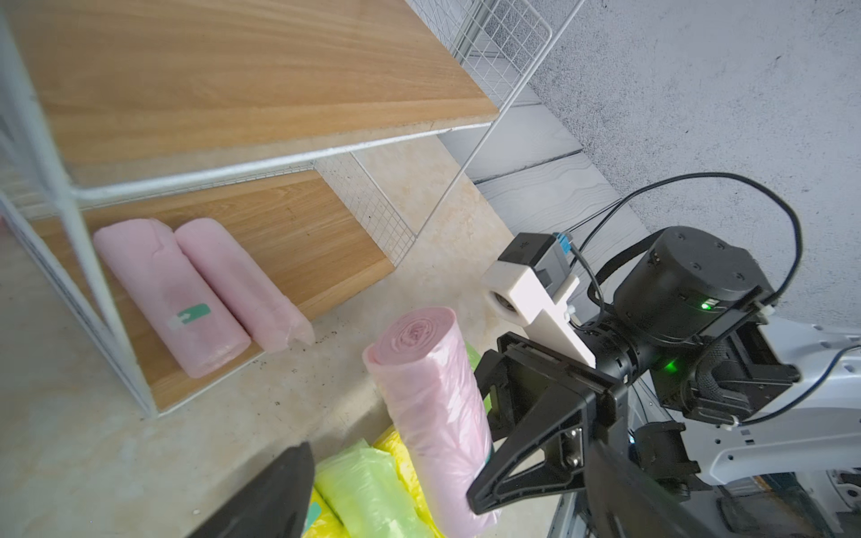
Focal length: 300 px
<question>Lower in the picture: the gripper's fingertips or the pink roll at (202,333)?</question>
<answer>the gripper's fingertips</answer>
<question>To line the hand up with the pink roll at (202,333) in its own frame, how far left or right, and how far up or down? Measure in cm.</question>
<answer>left by 19.1cm / down by 5.2cm</answer>
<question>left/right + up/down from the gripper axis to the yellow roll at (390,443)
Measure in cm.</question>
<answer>left by 4.9cm / down by 17.2cm</answer>
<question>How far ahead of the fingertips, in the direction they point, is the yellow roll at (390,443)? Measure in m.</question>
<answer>0.134m</answer>
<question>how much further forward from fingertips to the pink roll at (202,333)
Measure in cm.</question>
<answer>13.6cm</answer>
